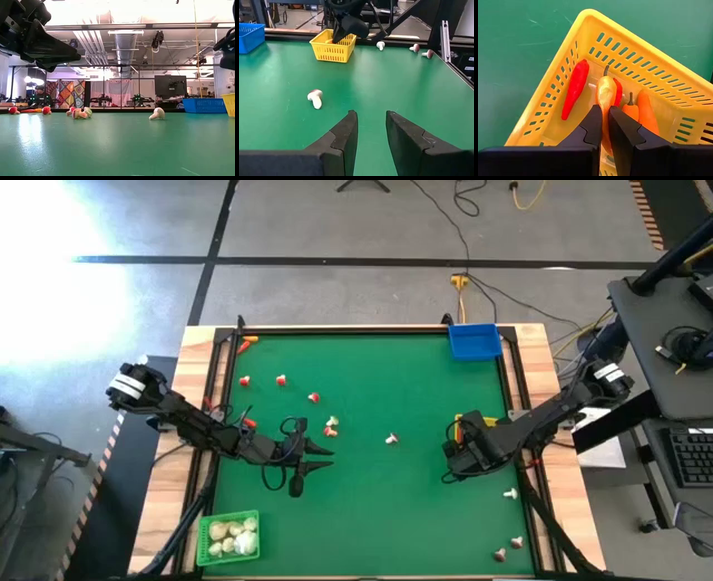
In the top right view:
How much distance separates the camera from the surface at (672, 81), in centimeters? 13.0
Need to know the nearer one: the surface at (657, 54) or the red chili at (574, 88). surface at (657, 54)
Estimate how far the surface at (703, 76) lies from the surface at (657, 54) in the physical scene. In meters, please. 0.116
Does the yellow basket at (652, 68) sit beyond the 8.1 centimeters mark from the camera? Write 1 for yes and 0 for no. 1
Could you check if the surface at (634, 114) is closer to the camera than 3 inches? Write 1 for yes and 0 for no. 0
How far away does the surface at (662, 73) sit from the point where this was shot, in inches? 4.9
